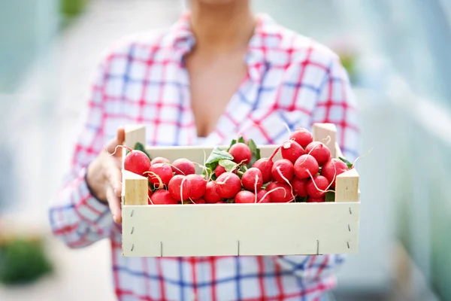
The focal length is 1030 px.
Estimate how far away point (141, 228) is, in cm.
126.5
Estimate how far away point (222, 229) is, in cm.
126.8
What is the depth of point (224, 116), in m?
1.620
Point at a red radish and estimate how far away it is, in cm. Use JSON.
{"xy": [279, 192], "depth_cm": 129.3}
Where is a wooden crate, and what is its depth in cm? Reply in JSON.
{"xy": [237, 218], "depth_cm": 126.6}
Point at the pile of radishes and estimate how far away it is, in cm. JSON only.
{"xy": [243, 173], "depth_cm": 132.4}
